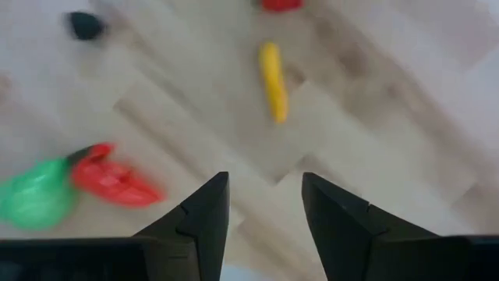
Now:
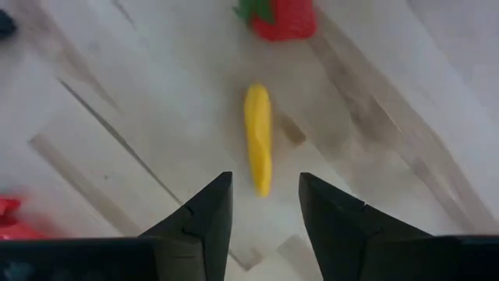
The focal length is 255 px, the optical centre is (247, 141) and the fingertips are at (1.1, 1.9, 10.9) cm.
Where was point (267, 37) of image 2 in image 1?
[272, 8]
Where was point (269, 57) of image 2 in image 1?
[274, 23]
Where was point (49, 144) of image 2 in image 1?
[128, 104]
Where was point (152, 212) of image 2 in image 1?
[204, 146]
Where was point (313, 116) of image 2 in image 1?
[309, 62]
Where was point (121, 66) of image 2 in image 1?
[173, 43]
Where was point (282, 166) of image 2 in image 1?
[293, 99]
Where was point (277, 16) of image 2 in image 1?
out of view
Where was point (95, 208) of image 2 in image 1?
[163, 147]
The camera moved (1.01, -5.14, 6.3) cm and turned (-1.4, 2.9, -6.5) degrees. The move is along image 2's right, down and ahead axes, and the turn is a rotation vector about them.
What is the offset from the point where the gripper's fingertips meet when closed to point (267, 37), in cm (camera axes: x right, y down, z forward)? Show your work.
Match in image 1: (272, 8)
Lens distortion: small
Corrected for the turn = (272, 8) rotated by (1.4, -2.9, 6.5) degrees = (275, 4)
Shift in y = 4 - 37 = -33 px
Pixels from centre = 4 - 141 = -137 px
Depth = (focal length · move down - pixels from centre · move ahead) / shift = (255 · (-5.14) - (-137) · 6.3) / (-33) = (-1310.7 - (-863.1)) / (-33) = -447.6 / (-33) = 13.6 cm
Right of the camera = (x - centre x) · depth / focal length = (267 - 247) · 13.6 / 255 = 1.1 cm
Down from the camera = (y - centre y) · depth / focal length = (37 - 141) · 13.6 / 255 = -5.5 cm
From the fingertips = (right, down, depth) - fingertips = (1.1, -5.5, 13.6) - (1.1, 1.9, 10.9) = (0.0, -7.4, 2.7) cm
Between the fingers? no
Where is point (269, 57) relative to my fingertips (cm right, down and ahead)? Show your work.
Match in image 1: (274, 23)
Lens distortion: small
Corrected for the turn = (274, 23) rotated by (1.4, -2.9, 6.5) degrees = (275, 19)
Shift in y = 19 - 57 = -38 px
Pixels from centre = 19 - 141 = -122 px
Depth = (focal length · move down - pixels from centre · move ahead) / shift = (255 · (-5.14) - (-122) · 6.3) / (-38) = (-1310.7 - (-768.6)) / (-38) = -542.1 / (-38) = 14.3 cm
Right of the camera = (x - centre x) · depth / focal length = (269 - 247) · 14.3 / 255 = 1.2 cm
Down from the camera = (y - centre y) · depth / focal length = (57 - 141) · 14.3 / 255 = -4.7 cm
From the fingertips = (right, down, depth) - fingertips = (1.2, -4.7, 14.3) - (1.1, 1.9, 10.9) = (0.1, -6.6, 3.4) cm
Between the fingers? no
